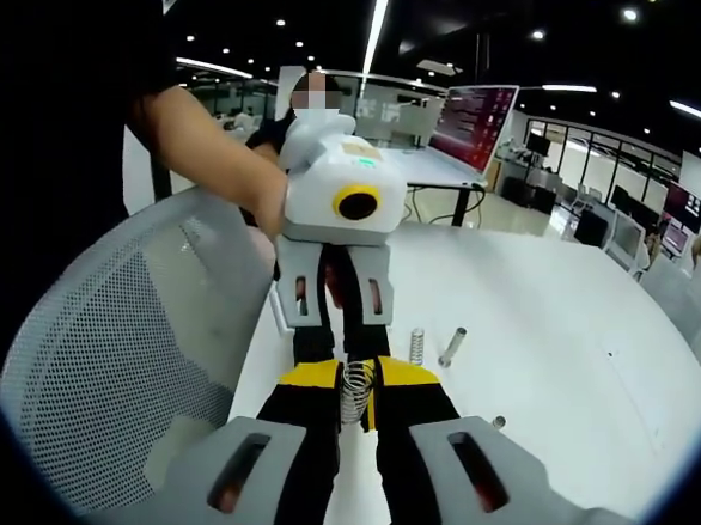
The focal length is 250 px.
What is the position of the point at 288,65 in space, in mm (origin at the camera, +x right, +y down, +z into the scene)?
(-1365, -4334, 4238)

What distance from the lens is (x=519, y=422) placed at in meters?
0.20

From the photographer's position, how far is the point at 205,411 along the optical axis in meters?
0.20

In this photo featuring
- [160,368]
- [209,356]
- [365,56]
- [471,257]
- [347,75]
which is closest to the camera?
[160,368]

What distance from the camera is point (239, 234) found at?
0.33 m

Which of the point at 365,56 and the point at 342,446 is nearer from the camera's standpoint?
the point at 342,446

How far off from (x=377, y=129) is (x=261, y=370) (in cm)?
594.0

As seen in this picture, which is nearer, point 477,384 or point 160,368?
point 160,368

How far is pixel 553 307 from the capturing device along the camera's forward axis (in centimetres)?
37.4

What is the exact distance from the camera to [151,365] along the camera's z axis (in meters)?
0.16

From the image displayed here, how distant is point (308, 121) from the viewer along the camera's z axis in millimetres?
134

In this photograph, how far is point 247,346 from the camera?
29.0cm

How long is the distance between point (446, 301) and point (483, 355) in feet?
0.37

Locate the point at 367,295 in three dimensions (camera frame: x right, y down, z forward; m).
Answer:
(0.012, 0.022, 0.168)

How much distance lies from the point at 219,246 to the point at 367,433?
0.27 m

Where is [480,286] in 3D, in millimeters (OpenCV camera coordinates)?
(238, 46, 423)

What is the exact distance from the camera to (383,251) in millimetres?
186

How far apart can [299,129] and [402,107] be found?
6.03m

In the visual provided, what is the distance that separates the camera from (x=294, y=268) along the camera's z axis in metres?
0.16

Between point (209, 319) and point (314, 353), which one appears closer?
point (314, 353)

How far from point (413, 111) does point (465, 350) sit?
19.623 ft

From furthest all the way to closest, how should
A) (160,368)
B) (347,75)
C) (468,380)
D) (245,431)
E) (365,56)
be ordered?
(347,75) > (365,56) > (468,380) > (160,368) > (245,431)

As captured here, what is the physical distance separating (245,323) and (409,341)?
0.693 ft
